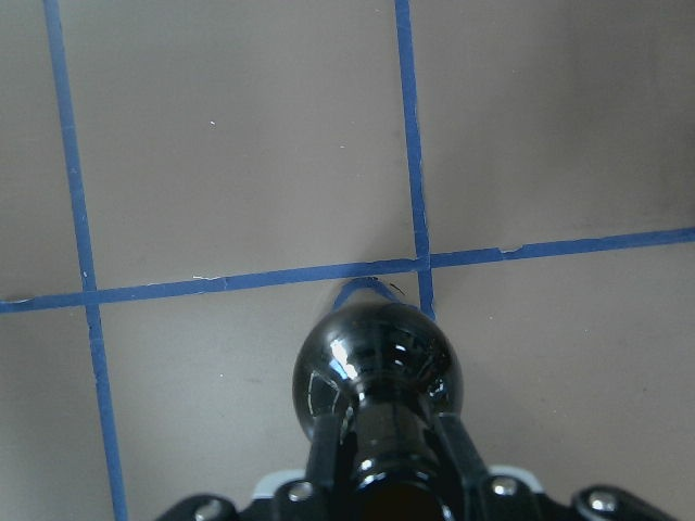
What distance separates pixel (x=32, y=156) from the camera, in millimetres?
approximately 358 millimetres

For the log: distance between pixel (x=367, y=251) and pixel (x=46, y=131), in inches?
approximately 9.6 inches

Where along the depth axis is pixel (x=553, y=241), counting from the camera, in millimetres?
approximately 358 millimetres

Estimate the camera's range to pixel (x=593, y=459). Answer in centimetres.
approximately 37.0 centimetres

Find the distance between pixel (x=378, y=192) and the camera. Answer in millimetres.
approximately 357 millimetres

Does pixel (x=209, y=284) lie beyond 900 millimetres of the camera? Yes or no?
no

